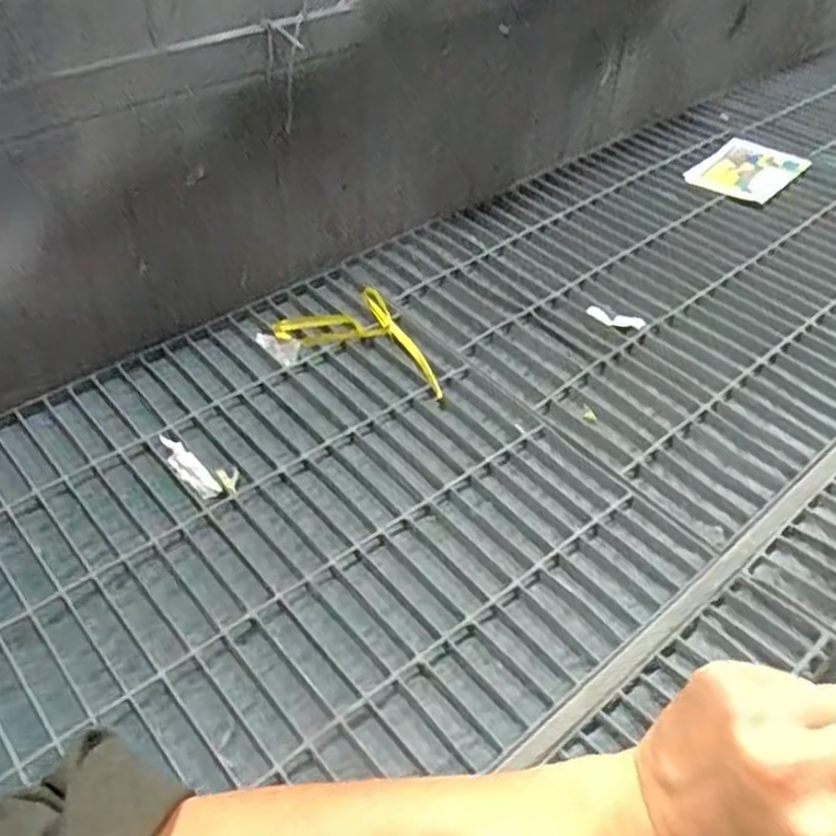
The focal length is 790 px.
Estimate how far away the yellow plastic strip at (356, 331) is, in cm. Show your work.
Edge pixels: (271, 326), (443, 393)
True size: about 33.9 cm
Size in pixels = sqrt((443 - 271)^2 + (393 - 326)^2) = 185 px
Distance = focal length * true size / size in pixels = 790 * 33.9 / 185 = 144.8 cm
